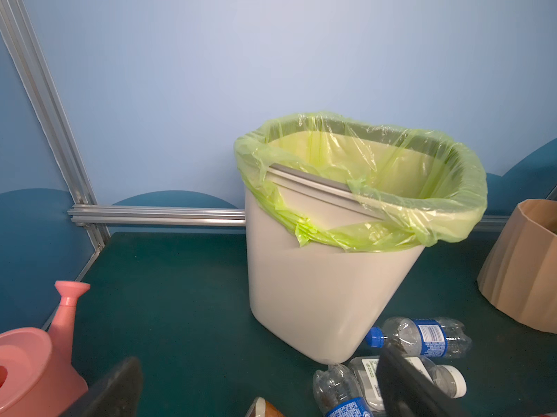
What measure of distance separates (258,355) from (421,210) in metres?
0.320

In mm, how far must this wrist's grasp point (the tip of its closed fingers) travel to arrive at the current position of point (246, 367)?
320

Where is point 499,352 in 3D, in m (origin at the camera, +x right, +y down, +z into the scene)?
(0.401, 0.248, 0.450)

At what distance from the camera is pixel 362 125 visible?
1.301ft

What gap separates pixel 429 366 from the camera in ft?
1.187

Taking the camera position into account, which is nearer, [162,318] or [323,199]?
[323,199]

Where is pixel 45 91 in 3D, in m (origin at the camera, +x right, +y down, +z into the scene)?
(-0.413, -0.195, 0.393)

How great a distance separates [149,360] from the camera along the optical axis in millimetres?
334

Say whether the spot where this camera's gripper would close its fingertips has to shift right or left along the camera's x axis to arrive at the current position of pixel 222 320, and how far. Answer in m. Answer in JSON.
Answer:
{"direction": "left", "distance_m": 0.093}

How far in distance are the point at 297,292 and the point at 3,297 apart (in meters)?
0.462

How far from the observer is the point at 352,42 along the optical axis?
449 millimetres

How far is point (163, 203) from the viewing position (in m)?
0.550

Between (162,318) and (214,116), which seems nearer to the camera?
(162,318)

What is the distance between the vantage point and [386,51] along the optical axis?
46.5cm

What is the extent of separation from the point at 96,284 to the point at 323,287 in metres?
0.451

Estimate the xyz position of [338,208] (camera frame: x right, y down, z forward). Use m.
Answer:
(0.054, 0.002, 0.223)

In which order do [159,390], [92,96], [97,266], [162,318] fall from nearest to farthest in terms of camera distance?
[159,390] → [162,318] → [92,96] → [97,266]

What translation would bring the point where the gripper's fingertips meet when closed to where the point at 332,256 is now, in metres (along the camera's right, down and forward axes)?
(0.066, -0.009, 0.165)

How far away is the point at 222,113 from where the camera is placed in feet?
1.552

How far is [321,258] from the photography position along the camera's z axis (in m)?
0.262

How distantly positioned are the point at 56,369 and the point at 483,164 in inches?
33.91

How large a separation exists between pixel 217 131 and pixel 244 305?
33.4 centimetres

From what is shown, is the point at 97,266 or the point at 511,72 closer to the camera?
the point at 97,266

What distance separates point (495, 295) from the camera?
1.731 ft

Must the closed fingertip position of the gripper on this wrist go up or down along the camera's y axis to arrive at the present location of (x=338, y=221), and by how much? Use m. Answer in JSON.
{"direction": "up", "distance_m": 0.046}

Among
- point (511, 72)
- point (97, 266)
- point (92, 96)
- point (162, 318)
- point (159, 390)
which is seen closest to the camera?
point (159, 390)

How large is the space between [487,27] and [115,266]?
820mm
